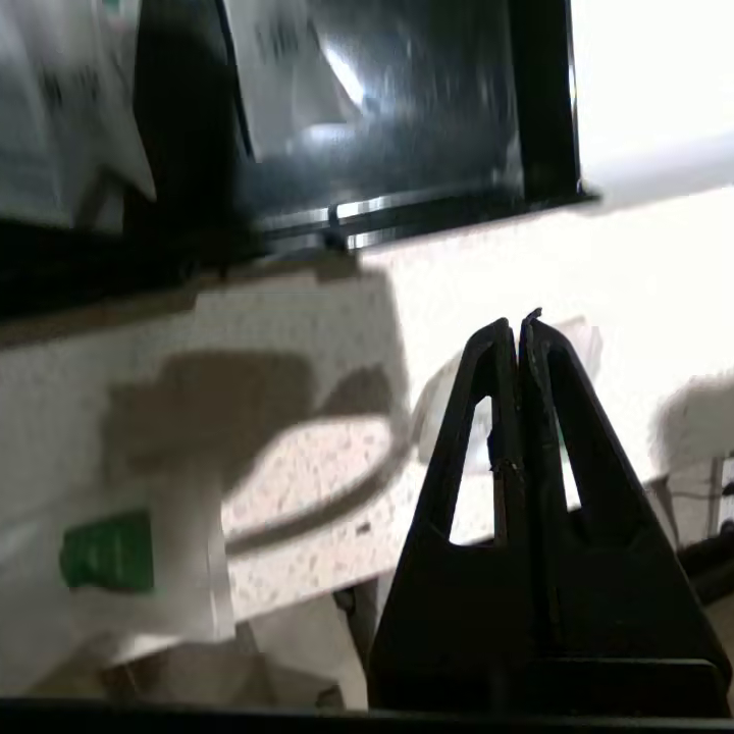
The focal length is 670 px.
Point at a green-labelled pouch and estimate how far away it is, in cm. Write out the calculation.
Pixel: (114, 571)
Edge pixels: (104, 518), (108, 590)
Size in the image = √((108 - 104)² + (590 - 518)²) = 72 px
Physical size ≈ 2.4 cm
Depth = focal length · physical size / size in the image = 670 · 2.4 / 72 = 22.3 cm
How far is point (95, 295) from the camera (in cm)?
19.2
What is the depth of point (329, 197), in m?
0.229
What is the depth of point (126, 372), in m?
0.234
